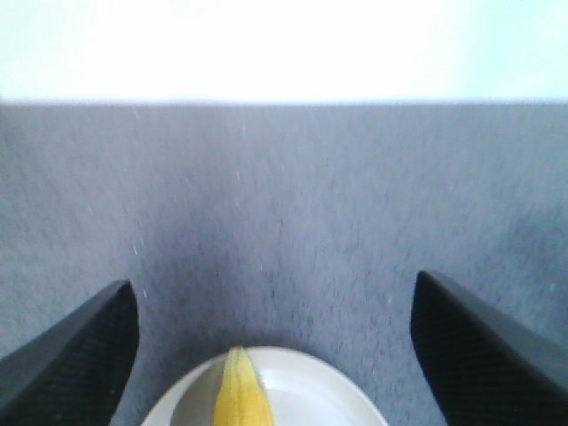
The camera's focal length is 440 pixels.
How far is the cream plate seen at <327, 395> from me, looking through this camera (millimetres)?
Around 337 millimetres.
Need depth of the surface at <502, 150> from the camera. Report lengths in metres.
Around 0.544 metres.
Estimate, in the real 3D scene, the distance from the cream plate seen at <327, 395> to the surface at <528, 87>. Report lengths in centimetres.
Around 48.2 centimetres.
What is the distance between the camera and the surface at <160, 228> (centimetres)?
Around 44.3 centimetres.
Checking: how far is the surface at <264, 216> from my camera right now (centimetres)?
Around 46.2 centimetres.
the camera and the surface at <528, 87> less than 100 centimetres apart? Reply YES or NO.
YES.
